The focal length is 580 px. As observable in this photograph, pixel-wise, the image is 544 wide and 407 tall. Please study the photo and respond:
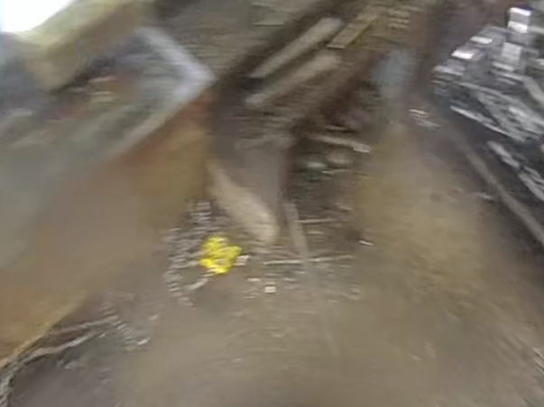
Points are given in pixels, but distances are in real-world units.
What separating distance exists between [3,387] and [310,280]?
2.449ft

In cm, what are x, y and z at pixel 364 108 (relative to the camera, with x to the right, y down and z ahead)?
(23.6, -24.2, 147.5)

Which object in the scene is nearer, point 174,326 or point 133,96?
point 133,96

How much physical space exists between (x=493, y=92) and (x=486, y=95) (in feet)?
0.059

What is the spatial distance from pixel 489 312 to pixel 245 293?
603 mm

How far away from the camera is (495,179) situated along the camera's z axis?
4.619 ft

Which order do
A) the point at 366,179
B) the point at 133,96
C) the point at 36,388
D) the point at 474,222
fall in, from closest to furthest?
the point at 133,96, the point at 36,388, the point at 474,222, the point at 366,179

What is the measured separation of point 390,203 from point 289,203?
372 millimetres

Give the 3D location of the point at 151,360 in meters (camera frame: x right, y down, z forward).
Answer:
(-0.286, 0.372, 1.377)

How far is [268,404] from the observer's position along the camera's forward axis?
4.432 feet

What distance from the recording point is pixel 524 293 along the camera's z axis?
141.1 centimetres

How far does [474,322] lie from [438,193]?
338mm

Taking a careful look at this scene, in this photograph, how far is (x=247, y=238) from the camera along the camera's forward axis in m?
1.471

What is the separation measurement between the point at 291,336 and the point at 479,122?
0.683 m

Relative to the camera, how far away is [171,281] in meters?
1.442

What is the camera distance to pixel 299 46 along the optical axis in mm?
1010

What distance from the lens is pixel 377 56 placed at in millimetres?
1090

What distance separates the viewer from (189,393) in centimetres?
136.1

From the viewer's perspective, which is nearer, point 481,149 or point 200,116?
point 200,116

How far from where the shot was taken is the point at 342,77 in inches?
42.64

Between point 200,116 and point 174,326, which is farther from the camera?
point 174,326

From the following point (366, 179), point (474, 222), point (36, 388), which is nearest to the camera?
point (36, 388)

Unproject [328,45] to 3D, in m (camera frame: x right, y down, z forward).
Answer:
(0.104, -0.290, 1.065)
